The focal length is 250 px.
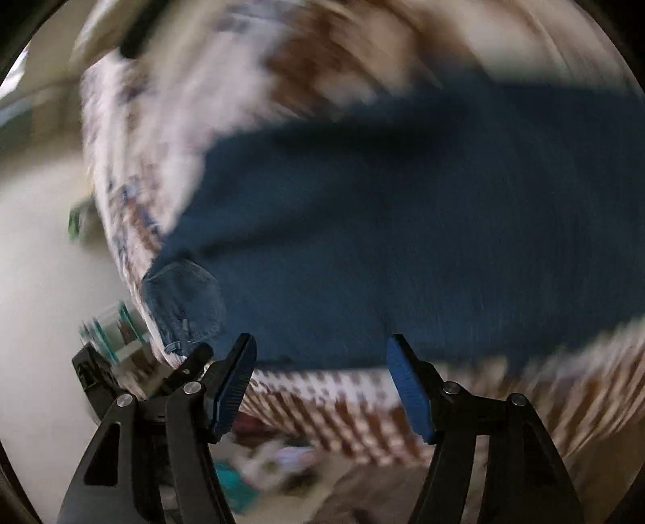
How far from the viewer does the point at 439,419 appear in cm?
6.0

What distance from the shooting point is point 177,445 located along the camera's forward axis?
4.6 cm

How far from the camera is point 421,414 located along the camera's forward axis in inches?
2.80
